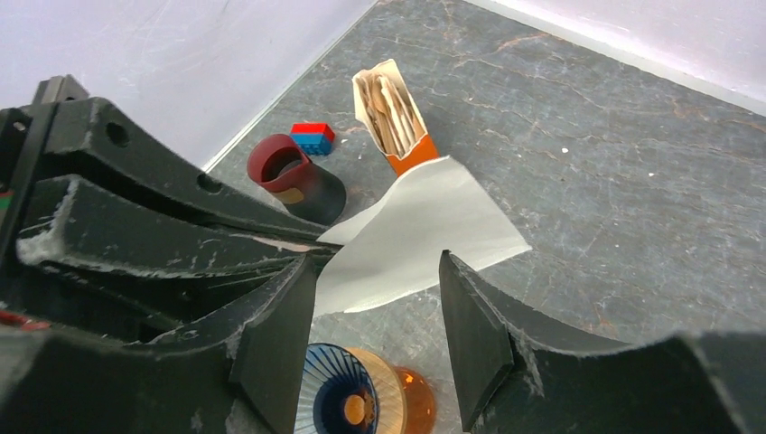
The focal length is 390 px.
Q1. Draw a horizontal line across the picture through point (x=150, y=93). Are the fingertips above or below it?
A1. Below.

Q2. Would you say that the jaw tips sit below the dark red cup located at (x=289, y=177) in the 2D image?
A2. Yes.

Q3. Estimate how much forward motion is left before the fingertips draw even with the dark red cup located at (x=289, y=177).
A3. 25.9 cm.

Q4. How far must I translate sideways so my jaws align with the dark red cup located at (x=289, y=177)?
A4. 11.1 cm to the left.

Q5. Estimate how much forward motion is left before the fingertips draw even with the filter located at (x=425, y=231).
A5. 1.7 cm.

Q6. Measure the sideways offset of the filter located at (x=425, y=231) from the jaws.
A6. 2.0 cm to the right.

